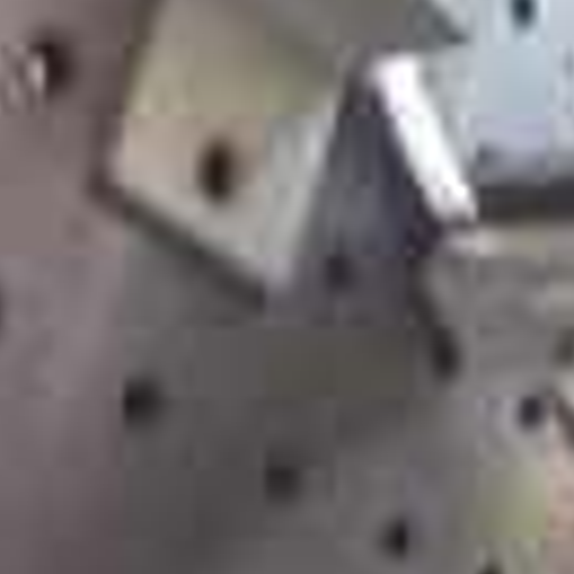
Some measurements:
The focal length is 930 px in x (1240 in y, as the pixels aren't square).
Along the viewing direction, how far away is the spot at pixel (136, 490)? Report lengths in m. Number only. 0.12
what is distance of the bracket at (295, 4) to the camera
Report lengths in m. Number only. 0.13
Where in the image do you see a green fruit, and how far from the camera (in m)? Not visible.
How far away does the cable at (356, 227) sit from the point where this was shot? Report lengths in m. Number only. No cable visible.
